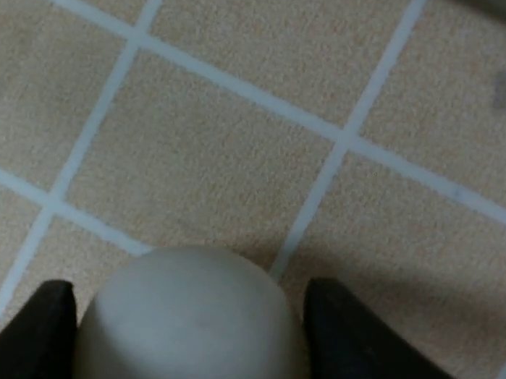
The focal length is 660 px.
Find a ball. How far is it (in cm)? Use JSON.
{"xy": [189, 341], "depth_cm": 9.6}
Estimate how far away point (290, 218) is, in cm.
13.3
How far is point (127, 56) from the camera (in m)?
0.137
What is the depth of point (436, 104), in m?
0.130
